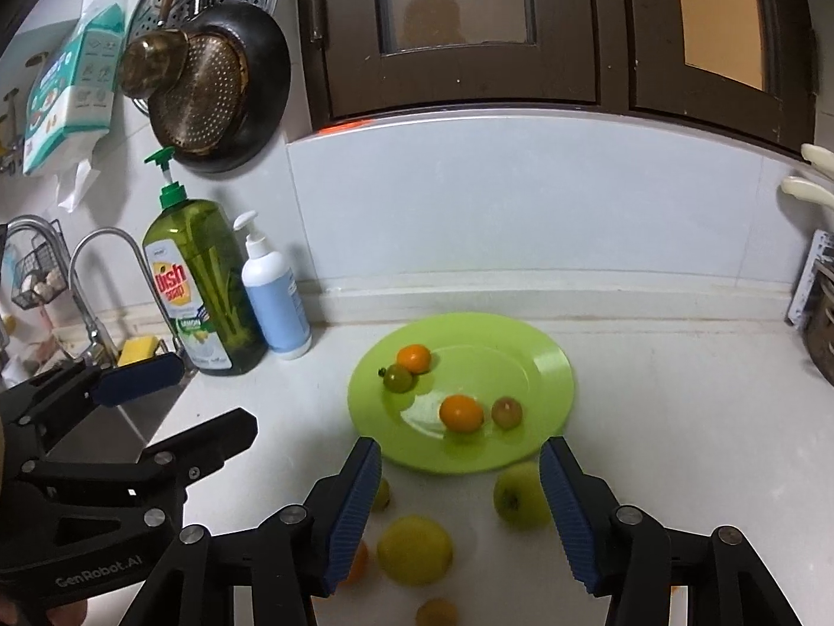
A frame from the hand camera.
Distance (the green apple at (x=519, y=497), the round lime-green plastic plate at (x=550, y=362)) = 6.5 inches
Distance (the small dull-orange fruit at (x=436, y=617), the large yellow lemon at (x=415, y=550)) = 1.8 inches
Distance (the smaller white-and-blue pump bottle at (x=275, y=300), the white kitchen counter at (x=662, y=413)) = 16.6 inches
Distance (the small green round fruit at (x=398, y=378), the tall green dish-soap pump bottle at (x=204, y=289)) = 9.5 inches
